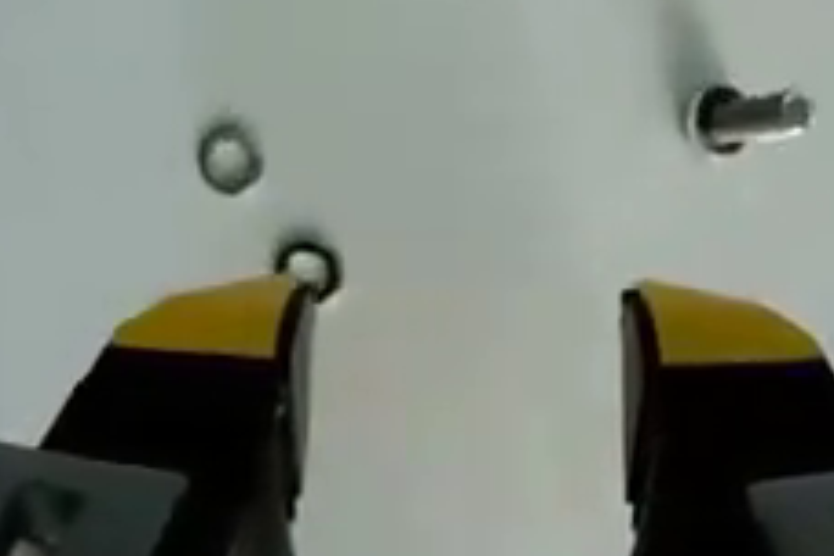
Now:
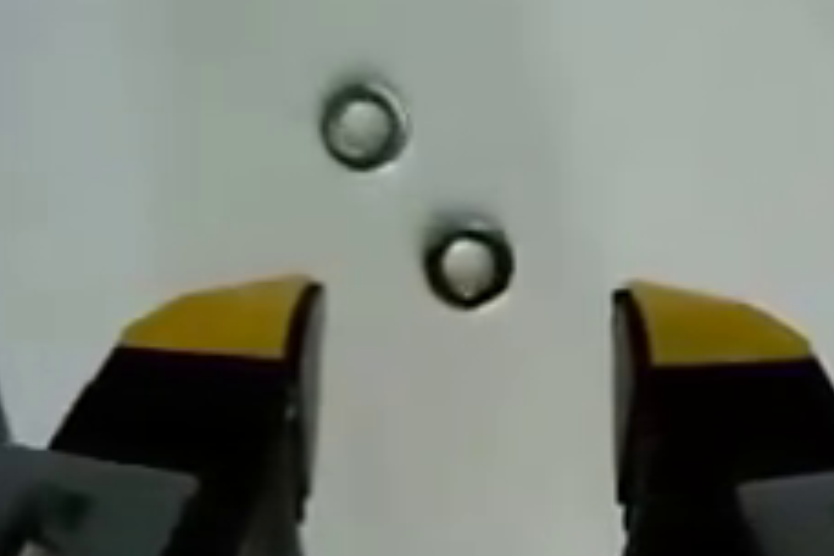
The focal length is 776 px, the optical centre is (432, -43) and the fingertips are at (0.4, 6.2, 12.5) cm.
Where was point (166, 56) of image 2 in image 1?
[83, 93]
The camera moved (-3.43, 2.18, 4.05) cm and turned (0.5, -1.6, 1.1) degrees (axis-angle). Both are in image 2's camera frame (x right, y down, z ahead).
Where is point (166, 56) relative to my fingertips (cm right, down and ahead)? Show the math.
In image 1: (83, 93)
Lens distortion: too large to triangulate
Depth by eye ≈ 17.2 cm
Right of the camera ≈ -6.2 cm
Down from the camera ≈ 2.3 cm
From the fingertips = (right, down, depth) - fingertips = (-6.2, 2.3, 17.2) - (0.4, 6.2, 12.5) = (-6.6, -3.9, 4.7) cm
Would closing now pinch that exact spot? no
